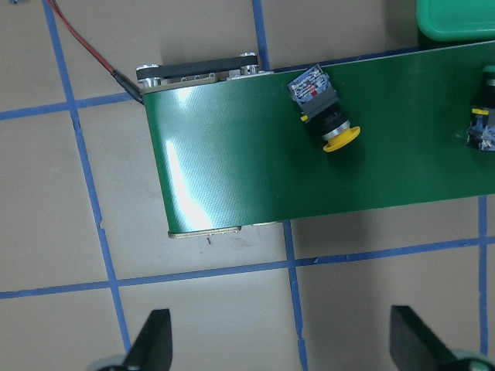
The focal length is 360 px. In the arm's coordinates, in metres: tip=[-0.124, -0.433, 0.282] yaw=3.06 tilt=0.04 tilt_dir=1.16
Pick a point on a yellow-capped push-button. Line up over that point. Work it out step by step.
Yellow-capped push-button: pixel (323, 108)
Spot straight below the gripper: (265, 209)
Error right in the picture: about 0.054 m
Error up in the picture: about 0.102 m
Picture right, in the arm's axes = (cos(yaw), sin(yaw)) = (cos(3.06), sin(3.06)) = (-0.997, 0.082)
Picture up, in the arm's axes = (-sin(yaw), cos(yaw)) = (-0.082, -0.997)
Move = error right * picture right + error up * picture up = 0.054 * (-0.997, 0.082) + 0.102 * (-0.082, -0.997) = (-0.062, -0.097) m
Target = tip + move = (-0.124, -0.433) + (-0.062, -0.097) = (-0.186, -0.530) m
Length of the move = sqrt((-0.062)^2 + (-0.097)^2) = 0.115 m
Lined up to begin with (within 0.02 m)? 0.115 >= 0.02, so no
